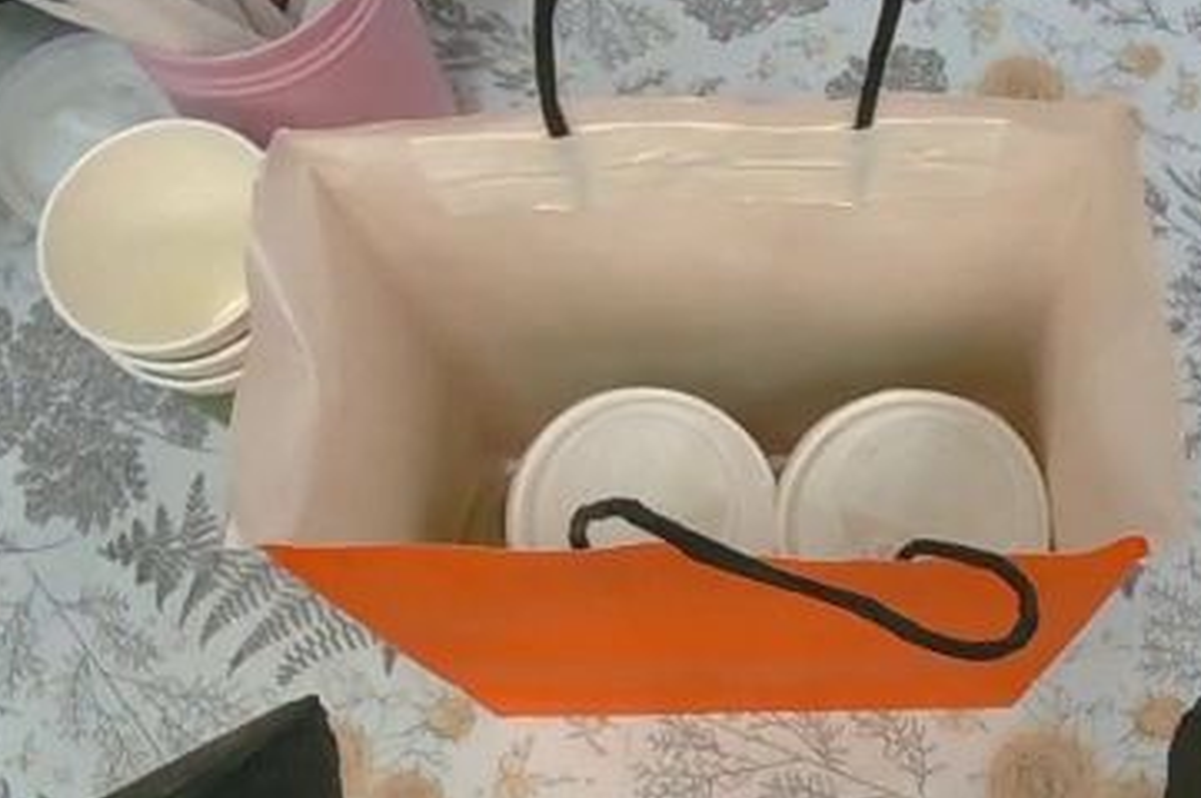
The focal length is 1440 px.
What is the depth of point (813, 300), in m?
0.456
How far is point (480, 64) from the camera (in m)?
0.674
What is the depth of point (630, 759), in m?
0.580
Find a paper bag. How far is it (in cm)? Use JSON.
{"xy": [780, 257], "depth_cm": 42.9}
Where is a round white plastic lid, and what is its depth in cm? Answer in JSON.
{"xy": [653, 447], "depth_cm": 46.0}
